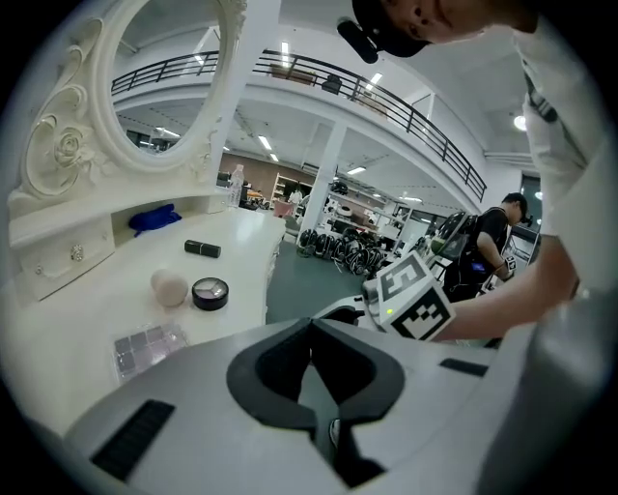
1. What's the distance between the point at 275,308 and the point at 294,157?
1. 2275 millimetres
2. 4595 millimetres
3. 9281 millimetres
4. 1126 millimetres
2.
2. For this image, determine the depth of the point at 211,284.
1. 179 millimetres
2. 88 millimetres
1.
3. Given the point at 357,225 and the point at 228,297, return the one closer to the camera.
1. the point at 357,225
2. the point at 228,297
2.
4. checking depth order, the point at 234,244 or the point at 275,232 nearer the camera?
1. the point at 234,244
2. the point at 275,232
1.
